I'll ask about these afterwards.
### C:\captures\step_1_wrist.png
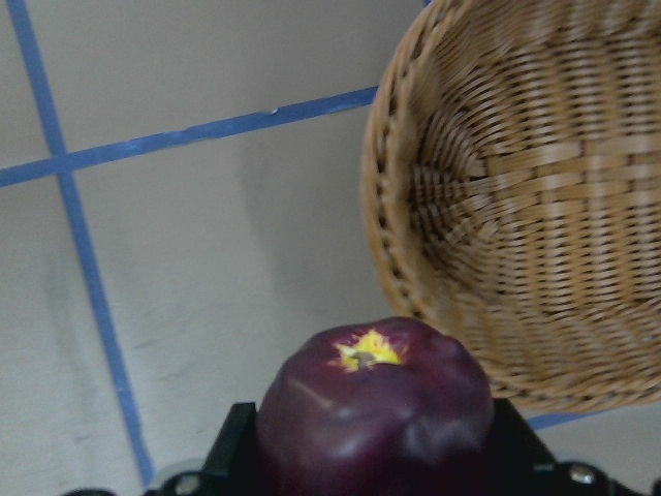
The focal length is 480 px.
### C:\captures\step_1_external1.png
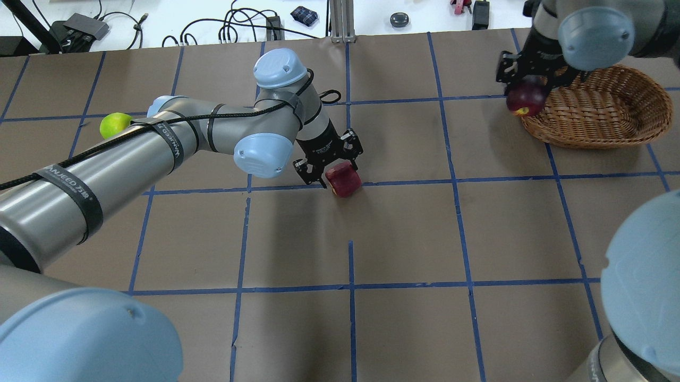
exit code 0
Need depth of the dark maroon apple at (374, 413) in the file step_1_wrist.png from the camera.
11.4 centimetres
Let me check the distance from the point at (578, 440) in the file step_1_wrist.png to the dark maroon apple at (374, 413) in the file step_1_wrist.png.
29.0 centimetres
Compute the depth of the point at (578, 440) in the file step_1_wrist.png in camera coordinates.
33.4 centimetres
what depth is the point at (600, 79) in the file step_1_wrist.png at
29.7 centimetres
